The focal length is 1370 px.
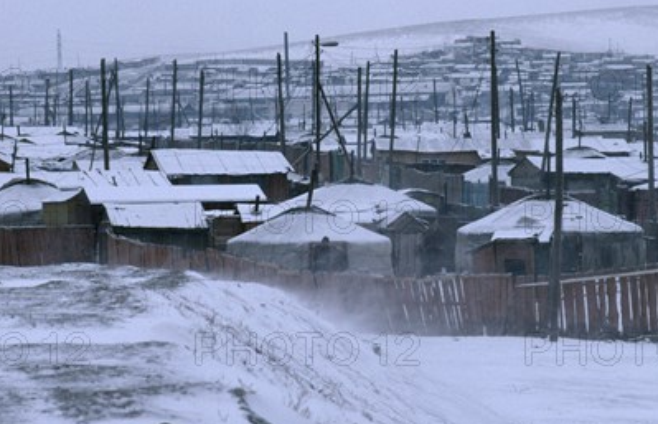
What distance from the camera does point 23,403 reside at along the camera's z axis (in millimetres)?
9925

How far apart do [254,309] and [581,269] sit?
19964 mm

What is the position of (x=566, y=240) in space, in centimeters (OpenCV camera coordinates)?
(620, 73, 3556)

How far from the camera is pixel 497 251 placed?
35655 mm

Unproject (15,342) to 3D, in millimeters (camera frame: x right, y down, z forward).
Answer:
(-2909, 1210, 12727)

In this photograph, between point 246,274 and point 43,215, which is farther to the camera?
point 43,215

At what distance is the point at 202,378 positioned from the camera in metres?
10.9

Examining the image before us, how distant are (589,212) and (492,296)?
11603 millimetres

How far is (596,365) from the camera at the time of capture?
22339 mm

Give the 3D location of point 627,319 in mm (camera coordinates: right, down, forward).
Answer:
(5709, 2049, 26000)

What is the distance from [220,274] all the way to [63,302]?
9.63 metres

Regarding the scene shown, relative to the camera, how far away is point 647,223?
144 feet

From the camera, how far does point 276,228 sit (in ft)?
105

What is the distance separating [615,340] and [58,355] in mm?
15850

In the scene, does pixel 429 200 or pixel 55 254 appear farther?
pixel 429 200

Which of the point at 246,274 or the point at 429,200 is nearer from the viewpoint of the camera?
the point at 246,274

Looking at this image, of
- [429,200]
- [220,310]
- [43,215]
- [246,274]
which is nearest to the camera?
[220,310]

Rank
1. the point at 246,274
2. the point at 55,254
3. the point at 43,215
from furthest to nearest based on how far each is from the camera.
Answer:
the point at 43,215 → the point at 55,254 → the point at 246,274

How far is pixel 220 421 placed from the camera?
9.26 meters

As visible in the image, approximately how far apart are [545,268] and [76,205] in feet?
43.6

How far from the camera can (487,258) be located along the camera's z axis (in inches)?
1417

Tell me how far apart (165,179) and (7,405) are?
35984 mm

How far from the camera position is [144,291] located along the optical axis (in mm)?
16762
